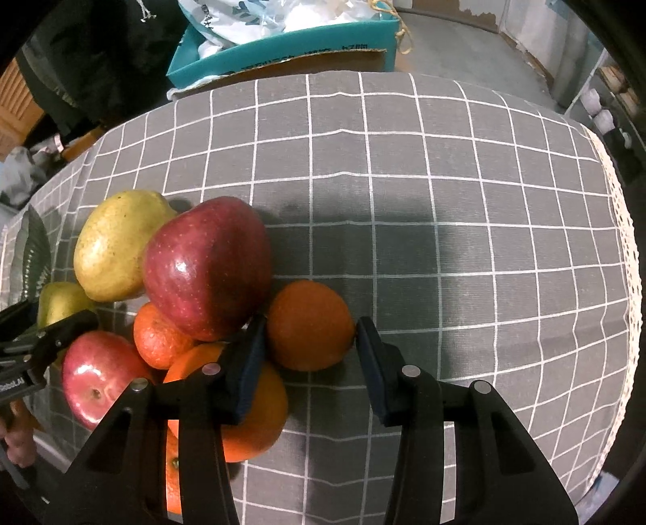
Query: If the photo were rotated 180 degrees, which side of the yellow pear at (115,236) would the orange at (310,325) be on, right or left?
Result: left
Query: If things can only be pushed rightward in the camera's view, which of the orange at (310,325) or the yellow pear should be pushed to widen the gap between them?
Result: the orange
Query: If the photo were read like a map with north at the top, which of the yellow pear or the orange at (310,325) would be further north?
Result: the yellow pear
